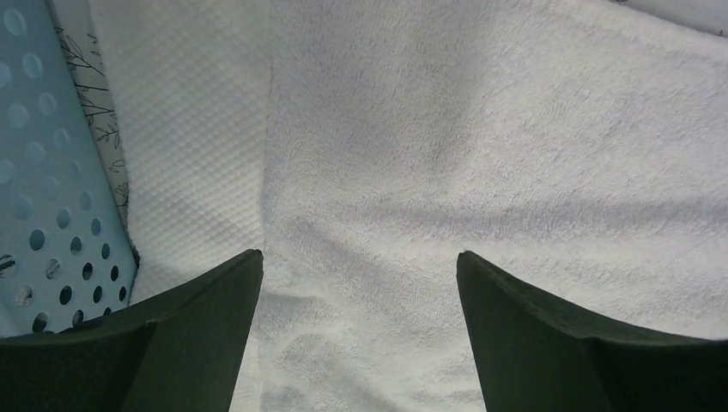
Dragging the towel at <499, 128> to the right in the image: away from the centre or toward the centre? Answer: away from the centre
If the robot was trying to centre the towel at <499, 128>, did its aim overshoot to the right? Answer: no
